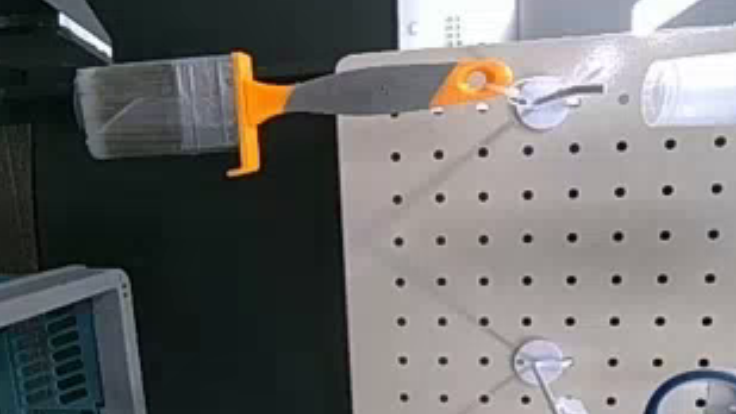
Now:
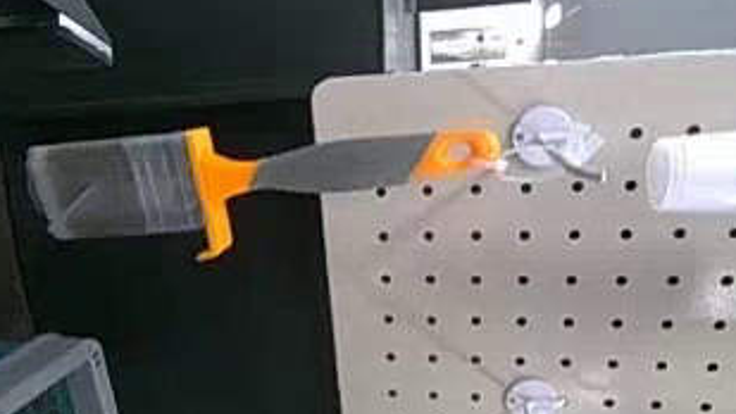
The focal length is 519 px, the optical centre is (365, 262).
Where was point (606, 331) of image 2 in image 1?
[606, 288]
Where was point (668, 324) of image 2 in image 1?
[663, 279]
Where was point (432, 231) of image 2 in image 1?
[443, 194]
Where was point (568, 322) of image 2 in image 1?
[570, 280]
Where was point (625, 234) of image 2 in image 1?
[619, 192]
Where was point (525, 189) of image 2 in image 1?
[527, 151]
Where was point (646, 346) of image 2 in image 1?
[644, 300]
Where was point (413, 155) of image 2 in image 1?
[436, 81]
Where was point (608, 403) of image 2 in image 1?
[612, 362]
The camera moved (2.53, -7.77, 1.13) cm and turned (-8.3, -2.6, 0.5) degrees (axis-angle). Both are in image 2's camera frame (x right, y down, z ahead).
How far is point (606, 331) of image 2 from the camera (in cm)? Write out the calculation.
Same point in image 1: (606, 288)
Lens distortion: small
Corrected for the turn = (606, 288) rotated by (8.3, 2.6, -0.5) degrees = (636, 210)
Disparity in y = 210 - 331 = -121 px
Pixels from centre = 210 - 262 = -52 px
Depth = (focal length × move down - pixels from centre × move ahead) / disparity = (519 × (-7.77) - (-52) × 1.13) / (-121) = (-4032.63 - (-58.76)) / (-121) = -3973.87 / (-121) = 32.8 cm
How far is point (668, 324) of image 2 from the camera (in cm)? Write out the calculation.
Same point in image 1: (663, 279)
Lens distortion: small
Corrected for the turn = (663, 279) rotated by (8.3, 2.6, -0.5) degrees = (697, 200)
Disparity in y = 200 - 324 = -124 px
Pixels from centre = 200 - 262 = -62 px
Depth = (focal length × move down - pixels from centre × move ahead) / disparity = (519 × (-7.77) - (-62) × 1.13) / (-124) = (-4032.63 - (-70.06)) / (-124) = -3962.57 / (-124) = 32.0 cm
